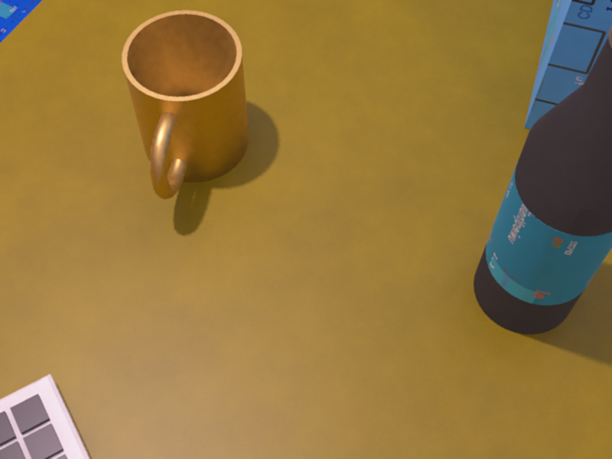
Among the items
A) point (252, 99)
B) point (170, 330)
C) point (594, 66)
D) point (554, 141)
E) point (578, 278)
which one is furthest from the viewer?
point (252, 99)

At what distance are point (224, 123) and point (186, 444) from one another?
188 millimetres

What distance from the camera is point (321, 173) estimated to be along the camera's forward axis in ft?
1.83

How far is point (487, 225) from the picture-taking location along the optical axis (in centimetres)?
54.0

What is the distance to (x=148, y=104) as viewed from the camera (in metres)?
0.49

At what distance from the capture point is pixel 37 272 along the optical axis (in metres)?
0.52

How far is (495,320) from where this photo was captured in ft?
1.65

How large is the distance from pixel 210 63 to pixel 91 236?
13.4 centimetres

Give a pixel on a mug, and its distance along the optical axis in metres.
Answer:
(192, 122), 0.500 metres

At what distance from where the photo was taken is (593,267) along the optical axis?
1.438ft

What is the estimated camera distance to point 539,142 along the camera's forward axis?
0.39 metres

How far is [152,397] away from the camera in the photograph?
48.1 centimetres

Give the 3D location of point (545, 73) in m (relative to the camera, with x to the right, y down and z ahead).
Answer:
(0.148, -0.096, 0.530)

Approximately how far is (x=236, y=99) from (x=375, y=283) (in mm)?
138

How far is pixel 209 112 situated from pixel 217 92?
1.5cm

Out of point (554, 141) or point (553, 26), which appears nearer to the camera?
point (554, 141)

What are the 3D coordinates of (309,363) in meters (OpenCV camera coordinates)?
(0.002, 0.077, 0.492)
